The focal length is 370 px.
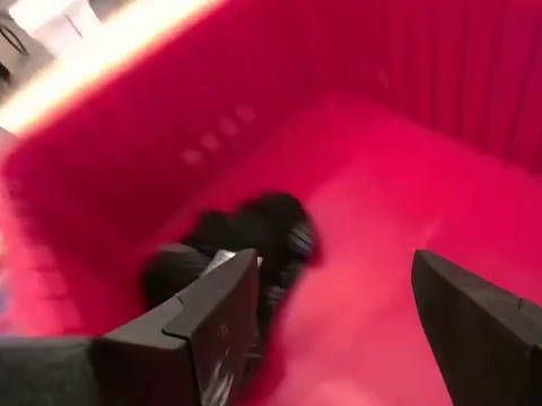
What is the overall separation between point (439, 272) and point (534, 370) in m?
0.032

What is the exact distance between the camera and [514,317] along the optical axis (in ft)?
0.203

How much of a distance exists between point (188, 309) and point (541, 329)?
0.062 meters

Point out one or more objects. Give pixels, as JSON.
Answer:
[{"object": "black garment", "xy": [243, 241]}]

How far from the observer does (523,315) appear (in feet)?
0.205

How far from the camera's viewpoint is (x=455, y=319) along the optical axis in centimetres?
7.7

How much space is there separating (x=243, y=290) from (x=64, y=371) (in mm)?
52

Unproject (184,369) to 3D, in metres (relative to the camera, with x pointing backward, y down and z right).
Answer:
(-0.057, 0.026, -0.013)

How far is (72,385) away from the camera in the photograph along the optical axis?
0.036 metres

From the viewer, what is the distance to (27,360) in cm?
3.6

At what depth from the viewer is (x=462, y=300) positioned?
0.243 ft

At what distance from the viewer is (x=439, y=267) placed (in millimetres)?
87

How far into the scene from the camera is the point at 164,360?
2.01 inches

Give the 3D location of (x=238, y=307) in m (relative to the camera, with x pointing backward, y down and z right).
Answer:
(-0.084, 0.024, -0.007)
